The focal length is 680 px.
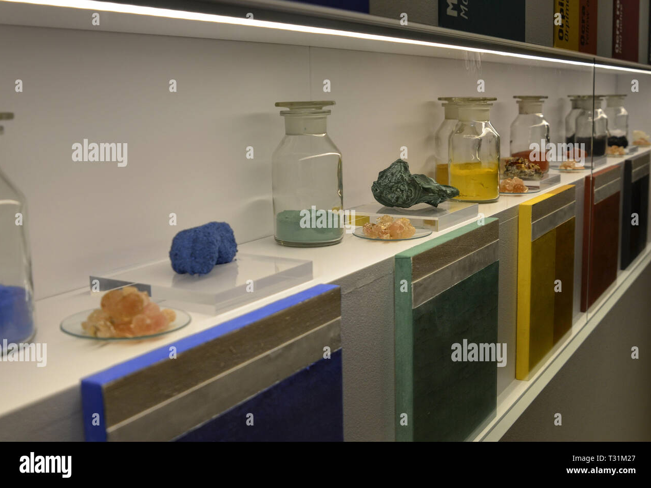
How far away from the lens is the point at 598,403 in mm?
2483

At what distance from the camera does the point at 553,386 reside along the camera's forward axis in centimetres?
188

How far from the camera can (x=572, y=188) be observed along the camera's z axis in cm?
204

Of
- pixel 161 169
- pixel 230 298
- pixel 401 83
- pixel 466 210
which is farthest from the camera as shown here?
pixel 401 83

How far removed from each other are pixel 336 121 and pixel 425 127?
18.2 inches

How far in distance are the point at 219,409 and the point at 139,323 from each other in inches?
5.0

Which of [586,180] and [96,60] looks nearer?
[96,60]

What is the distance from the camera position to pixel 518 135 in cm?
223

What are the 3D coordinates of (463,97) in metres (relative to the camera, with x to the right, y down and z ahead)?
(0.35, -0.38, 1.74)

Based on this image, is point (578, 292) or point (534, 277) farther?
point (578, 292)

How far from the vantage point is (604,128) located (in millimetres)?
2864

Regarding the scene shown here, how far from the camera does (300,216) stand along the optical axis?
118 centimetres

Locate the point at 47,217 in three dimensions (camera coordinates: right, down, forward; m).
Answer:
(-0.36, -0.03, 0.88)

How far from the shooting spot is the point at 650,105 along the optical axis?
3.66 m

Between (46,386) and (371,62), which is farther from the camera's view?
(371,62)

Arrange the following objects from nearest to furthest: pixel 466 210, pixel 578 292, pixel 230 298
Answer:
1. pixel 230 298
2. pixel 466 210
3. pixel 578 292

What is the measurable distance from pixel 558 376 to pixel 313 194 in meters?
1.09

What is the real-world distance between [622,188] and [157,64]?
2273mm

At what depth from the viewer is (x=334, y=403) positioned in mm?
932

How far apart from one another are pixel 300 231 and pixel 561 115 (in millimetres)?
1786

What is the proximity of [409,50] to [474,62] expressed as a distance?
1.86 feet

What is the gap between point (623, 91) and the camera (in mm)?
3534

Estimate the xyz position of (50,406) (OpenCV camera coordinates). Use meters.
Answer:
(-0.24, 0.14, 0.59)
